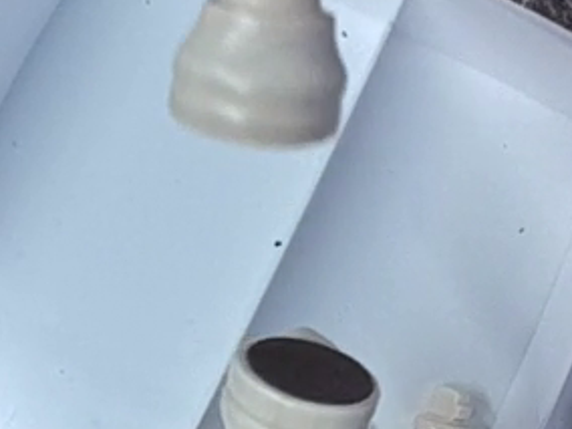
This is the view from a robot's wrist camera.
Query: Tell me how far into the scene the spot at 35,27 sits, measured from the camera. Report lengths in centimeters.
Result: Roughly 20.0 centimeters
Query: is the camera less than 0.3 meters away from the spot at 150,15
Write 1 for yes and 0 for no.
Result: 1
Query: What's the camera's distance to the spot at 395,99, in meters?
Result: Roughly 0.206 meters
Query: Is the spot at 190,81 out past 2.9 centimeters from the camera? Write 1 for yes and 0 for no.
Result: 1
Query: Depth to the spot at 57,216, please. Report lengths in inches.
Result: Roughly 7.8 inches
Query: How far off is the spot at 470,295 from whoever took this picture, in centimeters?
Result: Roughly 19.9 centimeters
